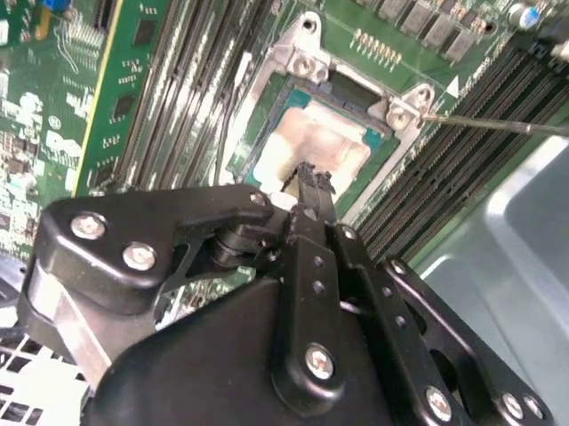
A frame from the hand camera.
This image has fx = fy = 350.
Q: Length of the straight line joining the spot at (401, 244) and the spot at (262, 233), in m?
A: about 0.112 m
Q: depth from camera for the spot at (36, 287)
Give it in m.
A: about 0.070 m
Q: Tell me the distance from the camera to the spot at (482, 373). Give it in m.
A: about 0.087 m
Q: Tell me how far into the scene the spot at (460, 243) sits, measured from the camera. Give it in m.
A: about 0.184 m
Q: Could you estimate how far the spot at (401, 244) is from the camera, in m?
A: about 0.194 m
Q: What's the camera depth reading for the spot at (551, 226), in m?
A: about 0.146 m
Q: How far away from the viewer does the spot at (262, 233) sit, in m?
A: about 0.108 m
Q: What distance is there between the spot at (482, 373) and the spot at (551, 226), in m?
A: about 0.093 m
